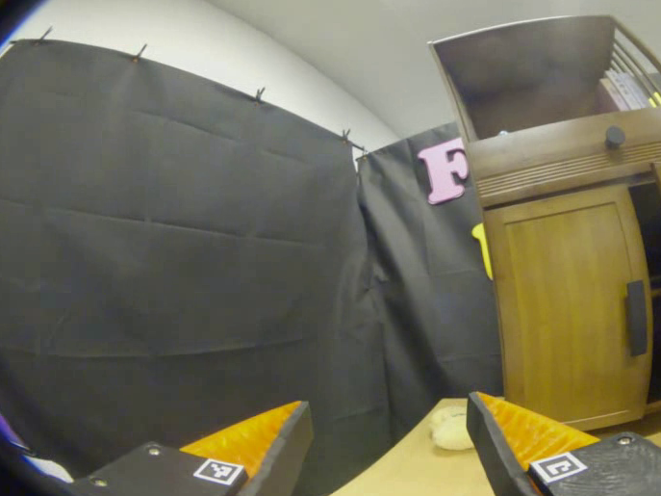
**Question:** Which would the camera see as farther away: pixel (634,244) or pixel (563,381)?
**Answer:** Pixel (563,381)

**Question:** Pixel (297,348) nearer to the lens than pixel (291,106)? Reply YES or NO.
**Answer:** YES

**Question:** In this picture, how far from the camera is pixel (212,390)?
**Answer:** Approximately 30.0 in

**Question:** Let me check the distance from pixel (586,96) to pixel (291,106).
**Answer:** Approximately 60.4 in

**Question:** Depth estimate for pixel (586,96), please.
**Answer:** Approximately 25.7 in

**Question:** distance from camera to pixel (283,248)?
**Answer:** Approximately 44.0 in

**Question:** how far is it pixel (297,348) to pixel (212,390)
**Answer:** Approximately 13.7 in

